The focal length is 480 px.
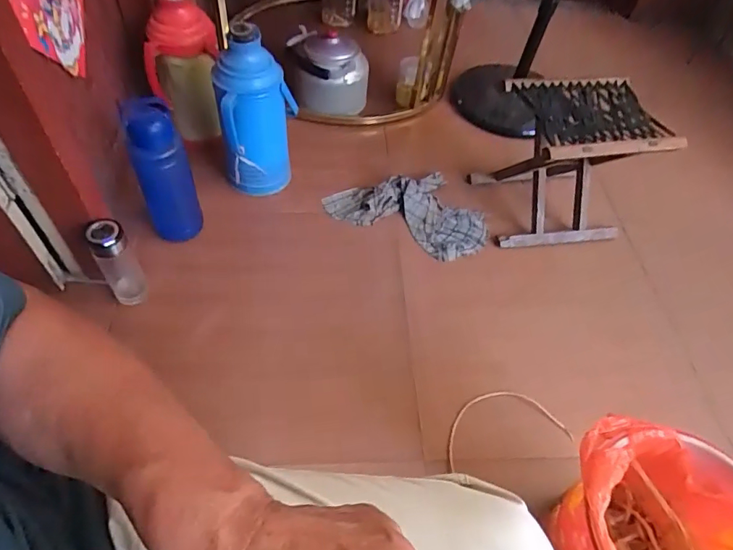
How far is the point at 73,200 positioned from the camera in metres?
0.80

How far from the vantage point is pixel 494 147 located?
1408 mm

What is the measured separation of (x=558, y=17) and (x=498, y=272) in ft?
5.03

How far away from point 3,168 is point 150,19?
0.46 metres

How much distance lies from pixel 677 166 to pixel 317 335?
3.734ft

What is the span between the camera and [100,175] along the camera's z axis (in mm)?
1029

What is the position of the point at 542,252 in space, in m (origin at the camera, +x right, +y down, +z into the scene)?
(0.418, -0.054, 1.134)

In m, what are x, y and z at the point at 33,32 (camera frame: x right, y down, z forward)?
(-0.531, -0.388, 0.763)

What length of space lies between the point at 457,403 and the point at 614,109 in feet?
2.32

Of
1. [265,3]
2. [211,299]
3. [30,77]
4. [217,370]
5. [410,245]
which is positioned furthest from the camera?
[265,3]

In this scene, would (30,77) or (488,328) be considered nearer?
(30,77)

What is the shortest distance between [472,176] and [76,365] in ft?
3.73

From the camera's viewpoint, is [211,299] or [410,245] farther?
[410,245]

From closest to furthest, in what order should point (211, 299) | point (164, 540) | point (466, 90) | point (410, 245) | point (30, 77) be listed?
1. point (164, 540)
2. point (30, 77)
3. point (211, 299)
4. point (410, 245)
5. point (466, 90)

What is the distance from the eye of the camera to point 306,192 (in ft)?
3.98

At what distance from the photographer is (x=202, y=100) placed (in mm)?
1122

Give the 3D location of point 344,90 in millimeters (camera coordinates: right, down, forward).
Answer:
(-62, -518, 1338)

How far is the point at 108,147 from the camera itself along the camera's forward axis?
106.3 cm

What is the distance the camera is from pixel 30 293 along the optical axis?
328 mm

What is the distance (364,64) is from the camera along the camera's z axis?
4.173 feet

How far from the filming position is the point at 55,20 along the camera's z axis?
818 millimetres
